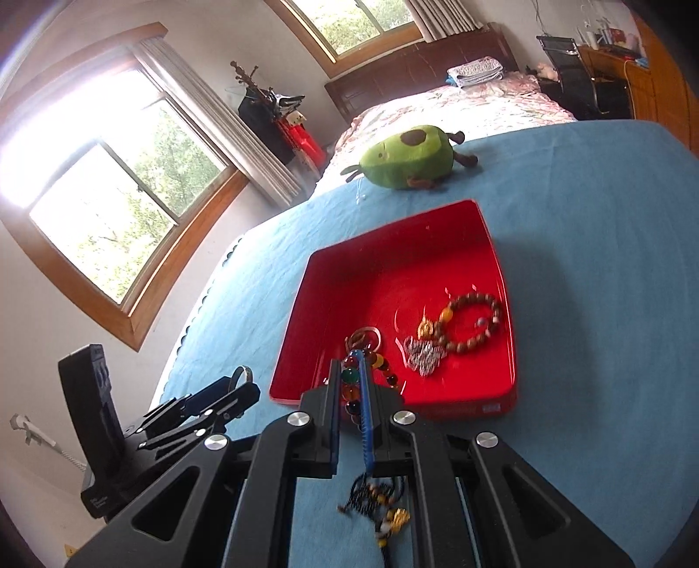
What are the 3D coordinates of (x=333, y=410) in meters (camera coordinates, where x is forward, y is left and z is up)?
(0.086, 0.006, -0.038)

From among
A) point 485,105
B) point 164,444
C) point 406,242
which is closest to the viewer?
point 164,444

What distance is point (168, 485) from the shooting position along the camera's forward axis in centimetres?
4.3

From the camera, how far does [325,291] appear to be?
0.408m

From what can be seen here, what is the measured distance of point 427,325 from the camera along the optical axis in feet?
0.970

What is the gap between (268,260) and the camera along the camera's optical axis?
2.126ft

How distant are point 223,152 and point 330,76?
1375 mm

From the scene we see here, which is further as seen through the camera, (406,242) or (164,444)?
(406,242)

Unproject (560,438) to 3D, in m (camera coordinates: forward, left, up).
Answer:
(0.152, -0.180, -0.120)

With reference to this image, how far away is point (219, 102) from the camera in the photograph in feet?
4.734

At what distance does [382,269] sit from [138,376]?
141.2 centimetres

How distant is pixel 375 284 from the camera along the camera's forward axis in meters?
0.387

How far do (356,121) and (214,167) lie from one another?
4.273ft

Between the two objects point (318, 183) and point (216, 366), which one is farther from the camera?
point (318, 183)

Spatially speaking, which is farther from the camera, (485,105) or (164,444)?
(485,105)

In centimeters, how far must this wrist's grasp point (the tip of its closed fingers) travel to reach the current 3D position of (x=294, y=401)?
15.1

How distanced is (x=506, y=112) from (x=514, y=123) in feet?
0.696

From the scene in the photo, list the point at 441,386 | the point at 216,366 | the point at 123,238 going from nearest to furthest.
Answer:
the point at 441,386, the point at 216,366, the point at 123,238

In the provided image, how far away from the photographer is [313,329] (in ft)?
1.211

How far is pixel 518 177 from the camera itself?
34.3 centimetres

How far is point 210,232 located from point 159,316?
2.123 ft

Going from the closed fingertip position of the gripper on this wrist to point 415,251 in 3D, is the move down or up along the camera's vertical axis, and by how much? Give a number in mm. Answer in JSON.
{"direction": "up", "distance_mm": 102}

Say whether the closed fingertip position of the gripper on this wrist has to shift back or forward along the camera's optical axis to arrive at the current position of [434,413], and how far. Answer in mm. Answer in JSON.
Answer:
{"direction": "forward", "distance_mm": 75}

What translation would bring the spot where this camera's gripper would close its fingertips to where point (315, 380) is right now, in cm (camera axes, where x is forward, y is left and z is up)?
(21.3, 4.7, -7.3)

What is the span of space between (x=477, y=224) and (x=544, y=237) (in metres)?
0.092

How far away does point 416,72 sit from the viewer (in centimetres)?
172.2

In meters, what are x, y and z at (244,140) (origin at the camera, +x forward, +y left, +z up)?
(1.660, 0.795, 1.194)
